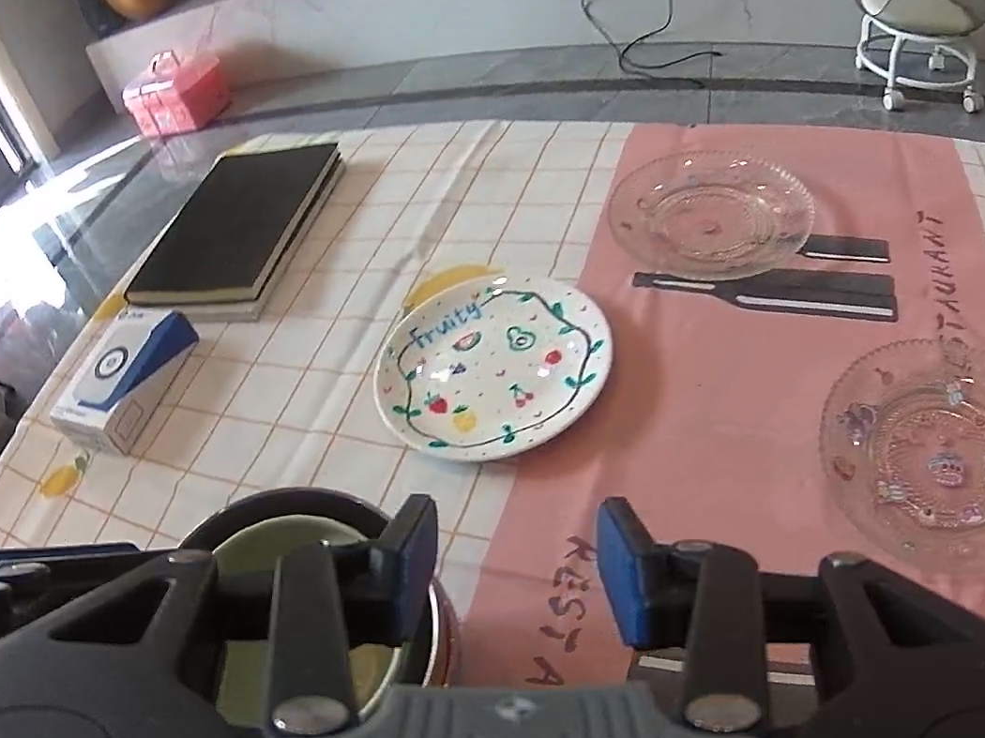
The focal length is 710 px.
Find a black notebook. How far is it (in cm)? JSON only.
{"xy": [250, 206], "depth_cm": 57.0}
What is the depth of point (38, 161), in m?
2.036
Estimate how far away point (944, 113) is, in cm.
117.5
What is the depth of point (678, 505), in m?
0.337
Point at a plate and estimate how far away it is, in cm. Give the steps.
Location: (491, 368)
Edges: (383, 416), (603, 316)
Span in the image = sqrt((603 - 383)**2 + (416 - 316)**2) = 242 px
Actual span ~ 14.2 cm
Distance from the camera = focal length * actual span / span in the image = 710 * 14.2 / 242 = 41.7 cm
